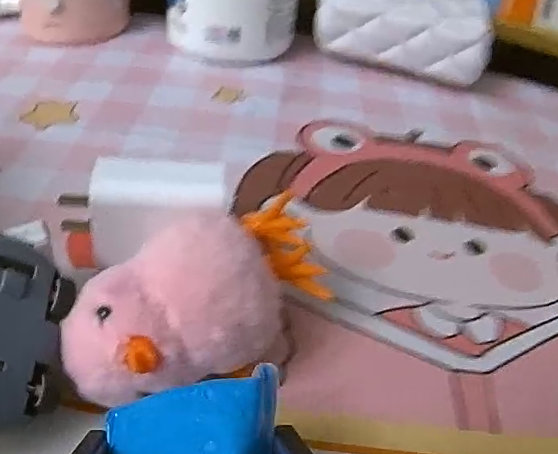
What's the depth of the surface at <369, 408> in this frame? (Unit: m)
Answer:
~0.210 metres
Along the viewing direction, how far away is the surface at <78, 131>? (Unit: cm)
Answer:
~33.3 centimetres
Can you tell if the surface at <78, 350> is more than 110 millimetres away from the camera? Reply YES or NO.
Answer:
YES
